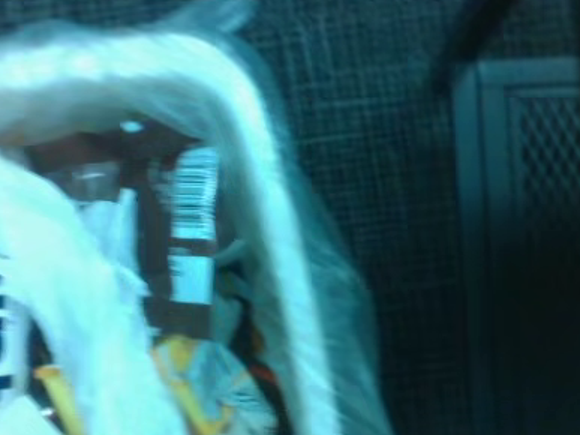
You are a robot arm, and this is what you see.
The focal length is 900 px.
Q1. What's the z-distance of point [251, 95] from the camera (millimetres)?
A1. 351 mm

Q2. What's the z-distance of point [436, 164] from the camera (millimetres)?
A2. 669 mm

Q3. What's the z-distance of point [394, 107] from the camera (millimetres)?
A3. 670 mm

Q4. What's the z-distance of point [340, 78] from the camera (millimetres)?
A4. 671 mm

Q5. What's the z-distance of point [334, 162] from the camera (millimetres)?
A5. 669 mm

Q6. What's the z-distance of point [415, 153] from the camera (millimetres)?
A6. 669 mm

